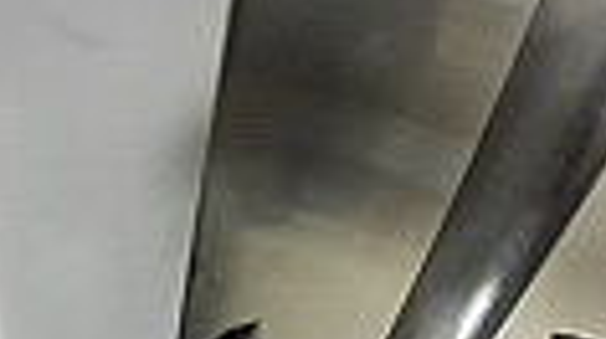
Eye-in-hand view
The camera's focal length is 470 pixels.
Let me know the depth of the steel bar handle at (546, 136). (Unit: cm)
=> 13.4 centimeters
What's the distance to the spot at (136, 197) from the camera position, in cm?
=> 10.6 centimeters
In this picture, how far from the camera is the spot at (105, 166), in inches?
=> 3.9 inches
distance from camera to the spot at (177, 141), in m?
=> 0.100 meters
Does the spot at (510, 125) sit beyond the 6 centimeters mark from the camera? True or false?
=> true
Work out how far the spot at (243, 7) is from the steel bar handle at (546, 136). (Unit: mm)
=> 95 millimeters
